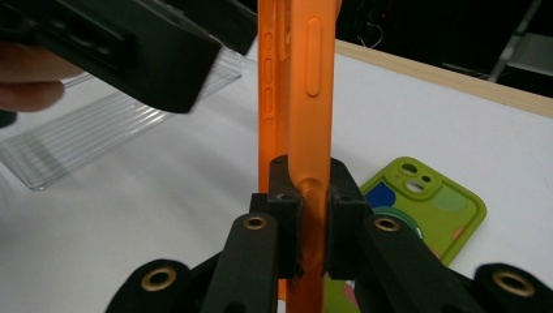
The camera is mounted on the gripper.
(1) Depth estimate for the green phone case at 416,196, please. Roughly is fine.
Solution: 8 in
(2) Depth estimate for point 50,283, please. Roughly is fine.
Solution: 7 in
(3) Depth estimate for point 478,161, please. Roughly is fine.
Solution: 10 in
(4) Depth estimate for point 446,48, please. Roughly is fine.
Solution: 48 in
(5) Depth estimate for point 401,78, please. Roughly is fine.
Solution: 14 in
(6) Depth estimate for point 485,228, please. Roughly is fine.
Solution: 8 in
